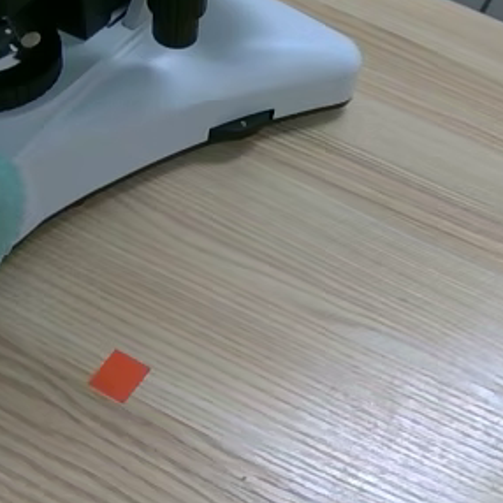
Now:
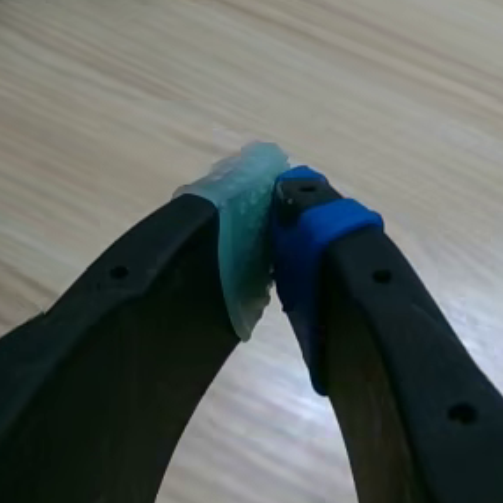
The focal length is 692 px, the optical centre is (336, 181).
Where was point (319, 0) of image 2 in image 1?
[395, 175]
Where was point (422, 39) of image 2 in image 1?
[480, 207]
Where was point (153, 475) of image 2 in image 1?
on the gripper
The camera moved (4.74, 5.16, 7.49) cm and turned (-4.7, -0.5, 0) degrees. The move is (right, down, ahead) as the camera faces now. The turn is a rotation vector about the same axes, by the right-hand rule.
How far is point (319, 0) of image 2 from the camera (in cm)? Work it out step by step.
Match in image 1: (395, 175)
Lens distortion: small
Corrected for the turn = (395, 175) rotated by (4.7, 0.5, 0) degrees = (401, 118)
Parallax in y = 118 - 0 = 118 px
Pixels from centre = 118 - 181 = -63 px
Depth = (focal length * move down - pixels from centre * move ahead) / parallax = (692 * 5.16 - (-63) * 7.49) / 118 = (3570.72 - (-471.87)) / 118 = 4042.59 / 118 = 34.3 cm
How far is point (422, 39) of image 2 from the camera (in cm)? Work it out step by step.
Match in image 1: (480, 207)
Lens distortion: small
Corrected for the turn = (480, 207) rotated by (4.7, 0.5, 0) degrees = (486, 150)
Parallax in y = 150 - 39 = 111 px
Pixels from centre = 150 - 181 = -31 px
Depth = (focal length * move down - pixels from centre * move ahead) / parallax = (692 * 5.16 - (-31) * 7.49) / 111 = (3570.72 - (-232.19)) / 111 = 3802.91 / 111 = 34.3 cm
